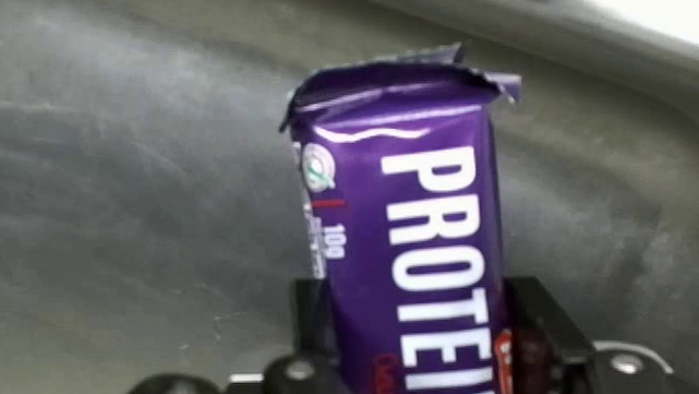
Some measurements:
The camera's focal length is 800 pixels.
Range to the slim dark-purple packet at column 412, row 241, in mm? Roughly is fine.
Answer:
148
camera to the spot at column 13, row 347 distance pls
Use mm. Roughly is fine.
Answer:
346
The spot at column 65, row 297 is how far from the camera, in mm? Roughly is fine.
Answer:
340
